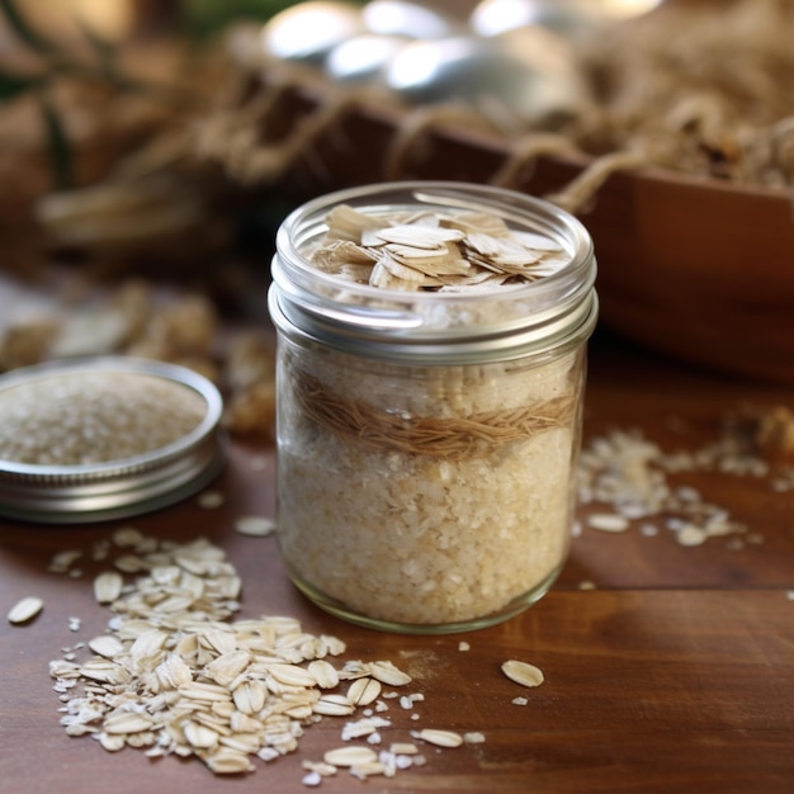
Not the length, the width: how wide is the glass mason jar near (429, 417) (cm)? roughly 7.1 cm
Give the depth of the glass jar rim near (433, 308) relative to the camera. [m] 0.354 m, roughly.
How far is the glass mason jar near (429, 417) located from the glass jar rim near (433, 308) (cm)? Approximately 2.5 cm.
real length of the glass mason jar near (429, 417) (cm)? 10.5 cm or so.
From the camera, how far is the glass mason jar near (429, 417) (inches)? Depth: 14.1 in.
